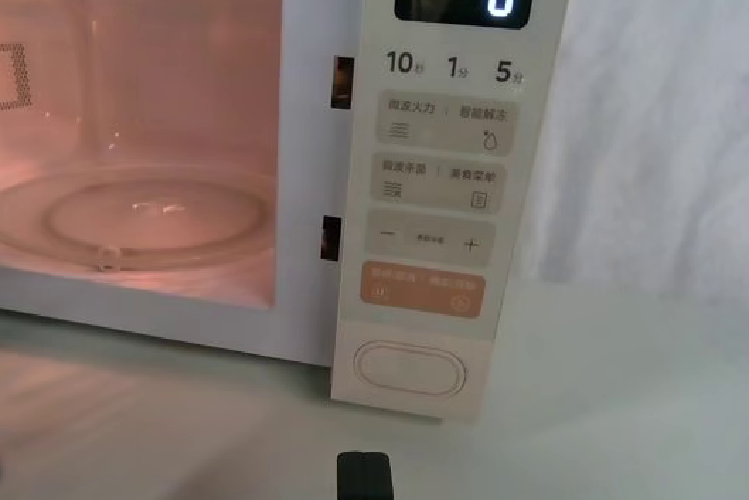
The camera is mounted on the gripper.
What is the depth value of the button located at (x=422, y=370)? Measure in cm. 29.0 cm from the camera.
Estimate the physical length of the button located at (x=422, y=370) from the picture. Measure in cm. Probably 5.8 cm.
